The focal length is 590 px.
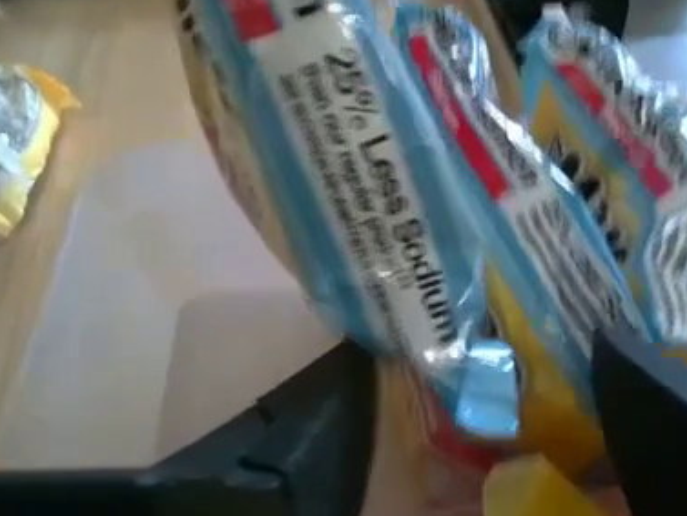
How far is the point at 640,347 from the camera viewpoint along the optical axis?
0.088 m

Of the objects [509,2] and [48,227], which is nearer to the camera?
[48,227]

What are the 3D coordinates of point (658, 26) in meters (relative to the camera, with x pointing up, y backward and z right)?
(0.735, -1.725, 0.993)

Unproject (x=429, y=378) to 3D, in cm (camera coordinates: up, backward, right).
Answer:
(-1.9, -9.1, 1.3)

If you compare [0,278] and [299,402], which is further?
[0,278]

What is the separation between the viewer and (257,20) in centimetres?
8.7

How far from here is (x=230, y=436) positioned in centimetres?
6.9

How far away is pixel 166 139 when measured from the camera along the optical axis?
0.316m

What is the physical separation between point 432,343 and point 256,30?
0.174 ft

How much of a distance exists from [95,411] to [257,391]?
0.057 metres

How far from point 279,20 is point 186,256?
0.193m

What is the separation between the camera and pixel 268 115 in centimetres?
8.9

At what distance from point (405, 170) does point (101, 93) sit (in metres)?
0.300

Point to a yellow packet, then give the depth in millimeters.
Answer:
(547, 504), 96 millimeters

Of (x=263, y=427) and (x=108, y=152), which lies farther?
(x=108, y=152)

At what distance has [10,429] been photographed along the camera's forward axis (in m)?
0.228

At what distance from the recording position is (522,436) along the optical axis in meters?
0.106

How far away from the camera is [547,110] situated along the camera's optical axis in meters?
0.150
